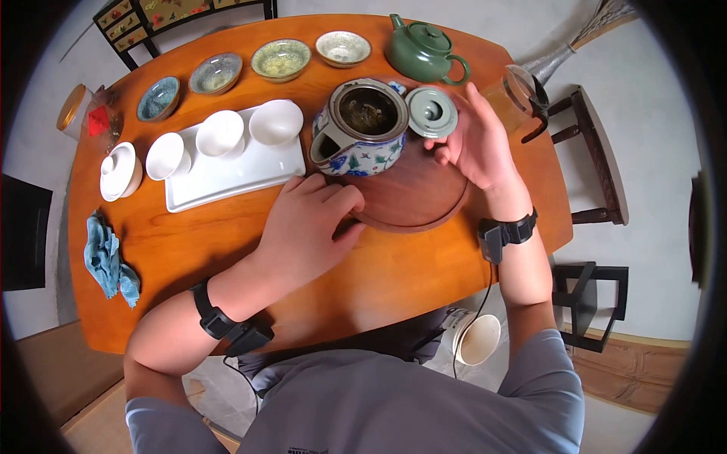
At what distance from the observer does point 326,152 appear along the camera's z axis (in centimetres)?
21.5

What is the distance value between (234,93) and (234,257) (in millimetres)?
256

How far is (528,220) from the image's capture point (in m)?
0.253

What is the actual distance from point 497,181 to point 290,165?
0.267m

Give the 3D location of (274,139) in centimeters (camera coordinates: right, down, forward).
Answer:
(-9.5, -11.1, 25.9)

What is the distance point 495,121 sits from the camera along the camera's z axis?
209 millimetres

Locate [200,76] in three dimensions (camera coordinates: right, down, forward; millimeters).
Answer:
(-241, -242, 246)

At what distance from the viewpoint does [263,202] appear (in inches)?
11.32

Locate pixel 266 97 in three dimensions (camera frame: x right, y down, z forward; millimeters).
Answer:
(-131, -203, 296)

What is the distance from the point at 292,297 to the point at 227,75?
14.08 inches

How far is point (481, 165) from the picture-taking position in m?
0.250

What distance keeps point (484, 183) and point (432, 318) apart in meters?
0.381

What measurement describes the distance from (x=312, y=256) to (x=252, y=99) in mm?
263

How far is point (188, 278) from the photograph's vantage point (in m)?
0.253

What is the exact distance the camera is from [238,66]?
250mm

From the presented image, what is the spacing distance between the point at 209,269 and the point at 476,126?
1.281 ft

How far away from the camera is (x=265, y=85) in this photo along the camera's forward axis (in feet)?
0.982

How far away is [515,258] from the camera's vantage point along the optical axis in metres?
0.280
